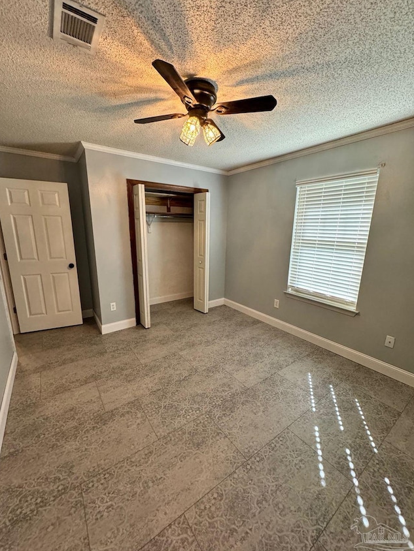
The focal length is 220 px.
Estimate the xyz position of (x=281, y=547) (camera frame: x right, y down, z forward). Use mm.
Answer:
(357, 1302, 1027)

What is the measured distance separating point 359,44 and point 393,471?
98.8 inches

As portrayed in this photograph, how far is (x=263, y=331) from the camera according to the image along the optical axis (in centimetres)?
321

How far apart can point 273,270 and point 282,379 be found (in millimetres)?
1616

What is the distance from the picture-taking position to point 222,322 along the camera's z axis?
350 centimetres

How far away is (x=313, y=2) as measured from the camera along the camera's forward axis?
93 centimetres

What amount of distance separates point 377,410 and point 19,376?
335 cm

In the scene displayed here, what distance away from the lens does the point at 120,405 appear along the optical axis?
1.83 metres

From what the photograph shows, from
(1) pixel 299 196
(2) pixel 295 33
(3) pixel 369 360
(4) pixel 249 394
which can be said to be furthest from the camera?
(1) pixel 299 196

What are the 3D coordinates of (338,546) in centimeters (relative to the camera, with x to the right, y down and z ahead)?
(63, 130, 103)

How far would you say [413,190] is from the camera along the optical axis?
1991mm

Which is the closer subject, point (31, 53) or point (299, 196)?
point (31, 53)

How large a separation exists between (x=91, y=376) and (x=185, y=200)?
10.8 feet

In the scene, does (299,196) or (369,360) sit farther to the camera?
(299,196)

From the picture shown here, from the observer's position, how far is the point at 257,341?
9.64 feet

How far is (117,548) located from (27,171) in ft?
12.7

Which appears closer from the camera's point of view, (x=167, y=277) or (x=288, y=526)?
(x=288, y=526)

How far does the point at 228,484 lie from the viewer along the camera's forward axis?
1.28 m

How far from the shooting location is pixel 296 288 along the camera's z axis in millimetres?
3012

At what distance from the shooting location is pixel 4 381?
183 cm

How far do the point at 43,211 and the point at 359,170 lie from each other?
3.89 meters

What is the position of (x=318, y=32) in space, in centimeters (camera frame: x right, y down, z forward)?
(55, -121, 108)

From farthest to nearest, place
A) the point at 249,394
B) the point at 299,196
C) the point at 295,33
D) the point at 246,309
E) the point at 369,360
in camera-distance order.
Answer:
the point at 246,309, the point at 299,196, the point at 369,360, the point at 249,394, the point at 295,33
